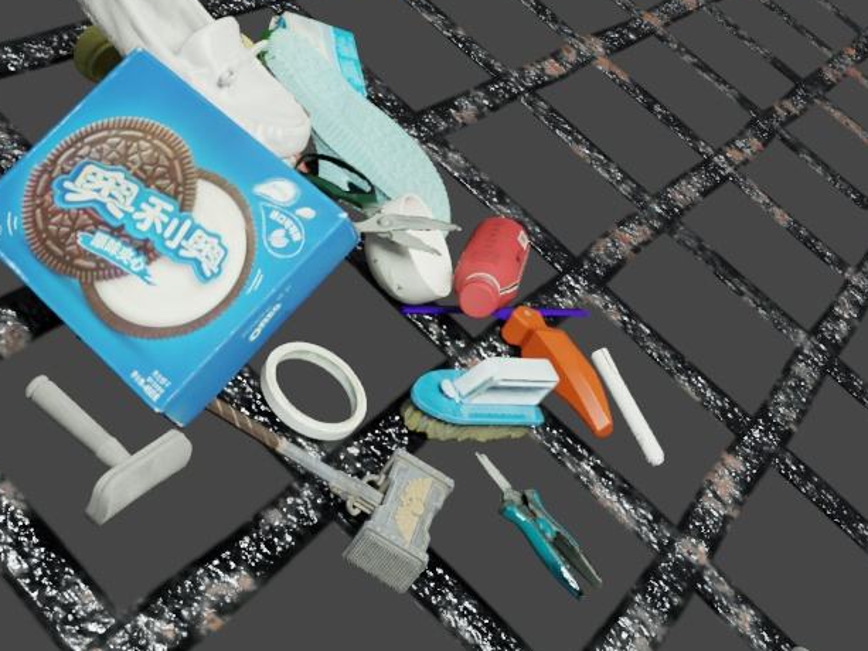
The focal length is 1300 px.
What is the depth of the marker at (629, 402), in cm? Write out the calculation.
Edge pixels: (596, 350), (659, 465)
Real size across the line of sight ≈ 12.9 cm
Size in pixels = √((659 − 596)² + (465 − 350)²) = 131 px
Distance from the camera = focal length × real size / size in pixels = 1300 × 12.9 / 131 = 128.0 cm
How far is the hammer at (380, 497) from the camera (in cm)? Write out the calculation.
Edge pixels: (58, 419), (443, 507)
Real size across the line of sight ≈ 30.3 cm
Size in pixels = √((443 − 58)² + (507 − 419)²) = 395 px
Distance from the camera = focal length × real size / size in pixels = 1300 × 30.3 / 395 = 99.7 cm
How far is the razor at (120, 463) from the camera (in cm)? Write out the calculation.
Edge pixels: (37, 376), (129, 506)
Real size across the line of sight ≈ 11.2 cm
Size in pixels = √((129 − 37)² + (506 − 376)²) = 159 px
Distance from the camera = focal length × real size / size in pixels = 1300 × 11.2 / 159 = 91.6 cm
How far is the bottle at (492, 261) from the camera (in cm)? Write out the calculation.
Edge pixels: (506, 217), (475, 318)
Real size across the line of sight ≈ 10.2 cm
Size in pixels = √((506 − 475)² + (318 − 217)²) = 106 px
Distance from the camera = focal length × real size / size in pixels = 1300 × 10.2 / 106 = 125.1 cm
